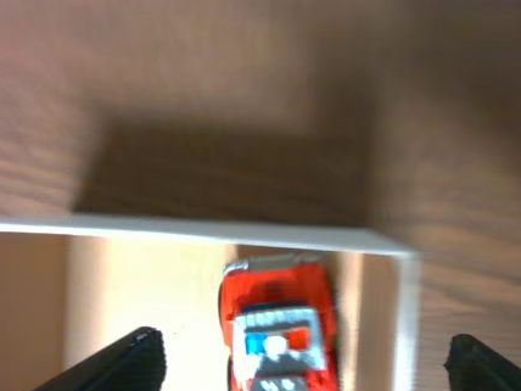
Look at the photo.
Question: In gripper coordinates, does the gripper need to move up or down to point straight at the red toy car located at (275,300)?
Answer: down

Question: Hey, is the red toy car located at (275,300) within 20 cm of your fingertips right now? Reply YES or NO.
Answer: YES

